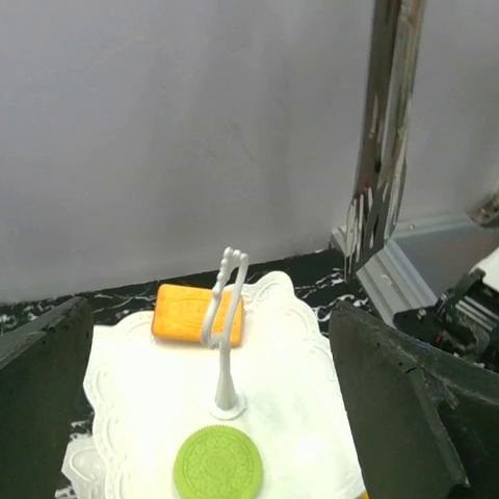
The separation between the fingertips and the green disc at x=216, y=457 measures 113 millimetres.
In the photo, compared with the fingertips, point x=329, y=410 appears lower.
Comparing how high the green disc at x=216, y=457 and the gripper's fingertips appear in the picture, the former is lower.
